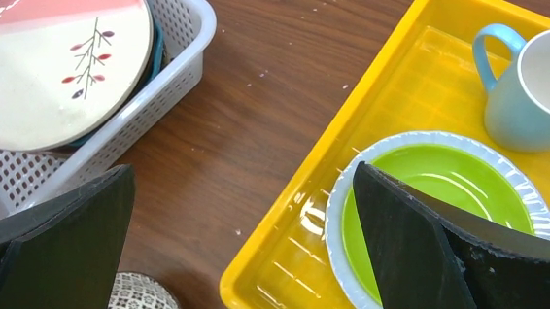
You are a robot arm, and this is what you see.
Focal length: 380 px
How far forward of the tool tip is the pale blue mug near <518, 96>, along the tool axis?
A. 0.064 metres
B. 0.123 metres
B. 0.123 metres

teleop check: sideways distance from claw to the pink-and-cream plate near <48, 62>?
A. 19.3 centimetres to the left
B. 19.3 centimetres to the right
A. 19.3 centimetres to the left

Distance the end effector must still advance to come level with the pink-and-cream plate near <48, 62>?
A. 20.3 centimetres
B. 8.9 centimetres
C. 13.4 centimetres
A. 20.3 centimetres

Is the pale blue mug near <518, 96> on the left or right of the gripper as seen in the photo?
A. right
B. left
A. right

